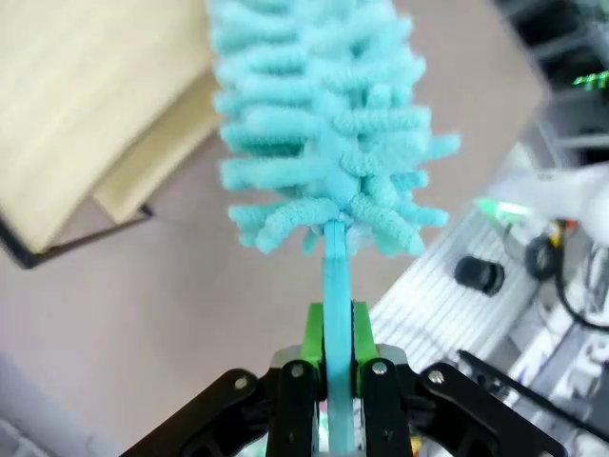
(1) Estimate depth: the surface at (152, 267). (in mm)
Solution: About 496 mm.
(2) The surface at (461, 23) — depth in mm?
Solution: About 570 mm.
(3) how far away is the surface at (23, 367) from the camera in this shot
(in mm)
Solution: About 446 mm.
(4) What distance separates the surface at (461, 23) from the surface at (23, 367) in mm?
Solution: About 1103 mm.
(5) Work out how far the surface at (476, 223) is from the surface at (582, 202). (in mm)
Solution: About 294 mm.
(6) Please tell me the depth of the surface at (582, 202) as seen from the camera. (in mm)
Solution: About 529 mm.
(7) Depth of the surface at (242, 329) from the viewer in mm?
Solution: About 540 mm.
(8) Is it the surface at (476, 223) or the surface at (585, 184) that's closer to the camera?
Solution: The surface at (585, 184).
